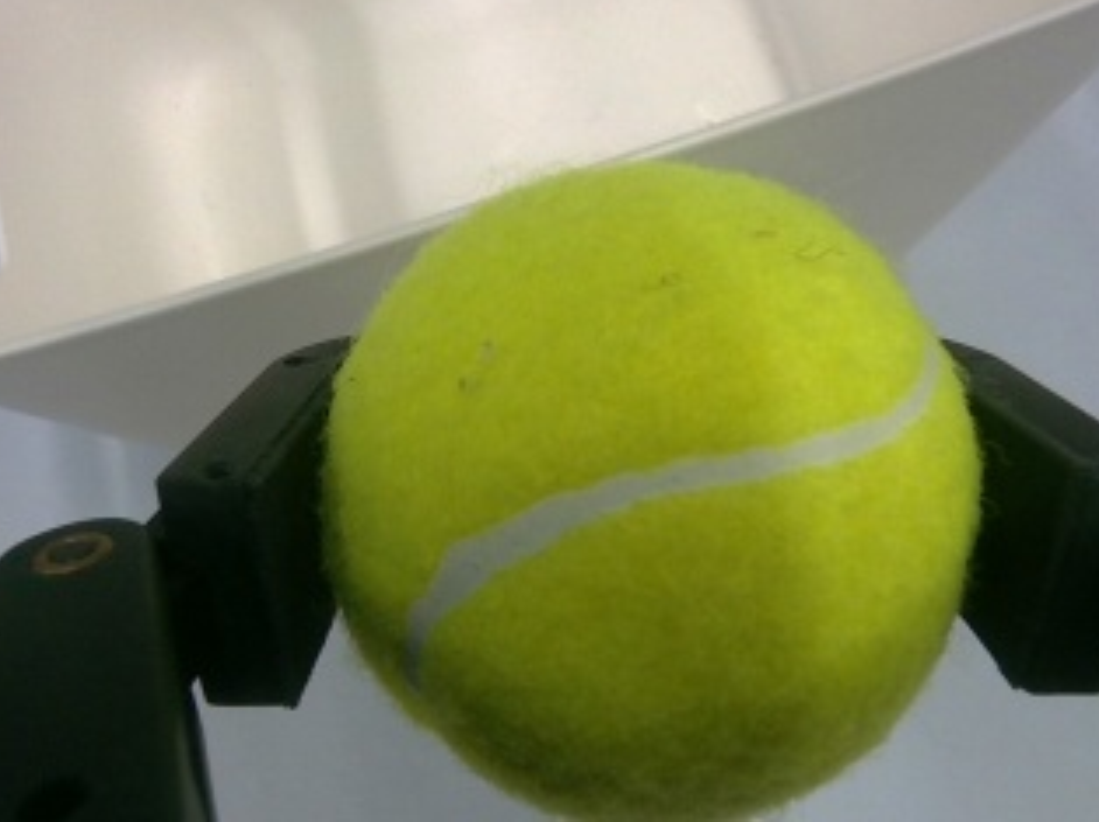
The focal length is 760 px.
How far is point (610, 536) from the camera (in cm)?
6.4
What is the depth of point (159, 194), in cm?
25.7
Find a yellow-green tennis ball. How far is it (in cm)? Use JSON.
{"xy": [652, 470], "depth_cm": 6.4}
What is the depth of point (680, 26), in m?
0.281
